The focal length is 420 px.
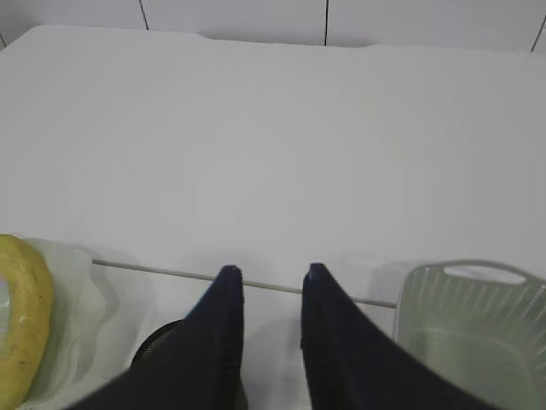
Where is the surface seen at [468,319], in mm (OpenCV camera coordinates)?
(192, 130, 418)

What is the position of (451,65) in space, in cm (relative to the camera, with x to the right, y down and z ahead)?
(32.8, -22.7, 78.1)

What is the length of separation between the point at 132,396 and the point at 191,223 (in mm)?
498

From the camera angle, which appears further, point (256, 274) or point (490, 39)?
point (490, 39)

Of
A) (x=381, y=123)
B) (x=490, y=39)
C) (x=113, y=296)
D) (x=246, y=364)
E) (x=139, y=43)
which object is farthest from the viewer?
(x=139, y=43)

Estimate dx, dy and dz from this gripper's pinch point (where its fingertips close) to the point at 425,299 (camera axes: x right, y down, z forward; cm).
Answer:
(14.8, 8.3, 28.9)

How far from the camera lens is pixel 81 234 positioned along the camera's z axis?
549 mm

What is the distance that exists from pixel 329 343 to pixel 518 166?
0.609 m

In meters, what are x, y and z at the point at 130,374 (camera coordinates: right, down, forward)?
(-0.023, 0.030, 0.069)

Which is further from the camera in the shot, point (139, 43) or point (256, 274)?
point (139, 43)

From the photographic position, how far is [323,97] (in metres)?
0.733

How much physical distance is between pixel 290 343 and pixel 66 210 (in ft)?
1.184

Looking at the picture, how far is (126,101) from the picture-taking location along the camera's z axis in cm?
75.7

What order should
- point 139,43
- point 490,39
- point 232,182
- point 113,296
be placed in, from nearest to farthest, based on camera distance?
1. point 113,296
2. point 232,182
3. point 490,39
4. point 139,43

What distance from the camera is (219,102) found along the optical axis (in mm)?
742

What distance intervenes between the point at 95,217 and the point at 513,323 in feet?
1.657

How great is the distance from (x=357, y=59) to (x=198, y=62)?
31.5 centimetres

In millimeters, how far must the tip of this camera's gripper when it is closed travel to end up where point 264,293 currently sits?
362

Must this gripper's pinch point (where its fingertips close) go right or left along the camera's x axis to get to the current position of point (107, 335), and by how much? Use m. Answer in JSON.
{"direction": "left", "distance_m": 0.177}

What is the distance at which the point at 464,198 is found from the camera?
55.4 cm

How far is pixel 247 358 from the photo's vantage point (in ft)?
1.385

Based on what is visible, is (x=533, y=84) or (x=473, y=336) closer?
(x=473, y=336)

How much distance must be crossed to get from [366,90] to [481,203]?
0.966 feet

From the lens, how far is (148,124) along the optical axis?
0.707 meters

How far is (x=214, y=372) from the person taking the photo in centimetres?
6.8

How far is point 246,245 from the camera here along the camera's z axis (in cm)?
52.1

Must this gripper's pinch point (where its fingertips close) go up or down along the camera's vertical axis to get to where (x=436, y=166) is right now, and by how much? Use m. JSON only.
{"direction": "up", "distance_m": 0.057}
